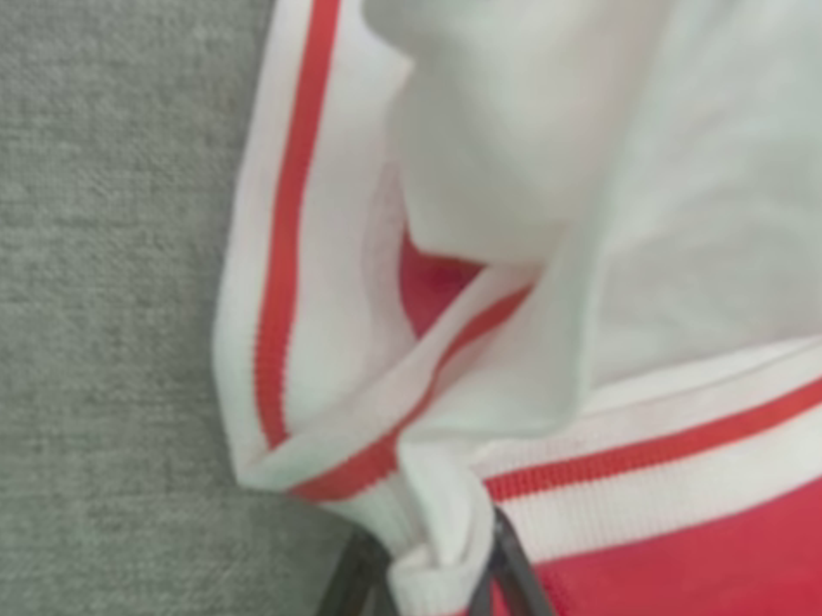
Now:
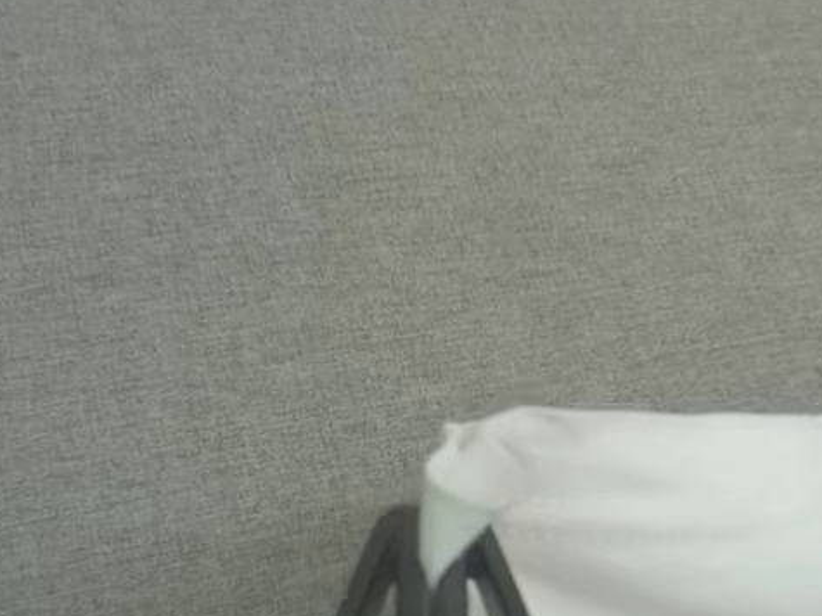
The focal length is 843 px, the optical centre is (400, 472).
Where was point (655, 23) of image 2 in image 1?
out of view
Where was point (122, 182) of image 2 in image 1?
out of view
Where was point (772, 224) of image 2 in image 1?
out of view
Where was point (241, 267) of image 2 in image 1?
out of view
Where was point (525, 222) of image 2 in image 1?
out of view
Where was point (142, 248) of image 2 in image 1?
out of view
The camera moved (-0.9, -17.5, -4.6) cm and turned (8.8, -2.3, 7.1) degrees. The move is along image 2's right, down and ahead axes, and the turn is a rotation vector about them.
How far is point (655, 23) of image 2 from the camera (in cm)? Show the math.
Match in image 1: out of view, so can't triangulate
Depth by eye ≈ 25.2 cm
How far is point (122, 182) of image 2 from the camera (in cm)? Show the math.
Match in image 1: out of view, so can't triangulate
Depth by eye ≈ 19.9 cm
